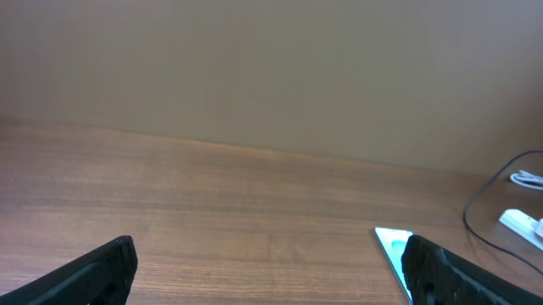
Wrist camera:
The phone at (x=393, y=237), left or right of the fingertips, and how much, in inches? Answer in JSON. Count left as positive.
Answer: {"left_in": -7.5}
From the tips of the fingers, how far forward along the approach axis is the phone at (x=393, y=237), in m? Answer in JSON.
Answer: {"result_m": 0.258}
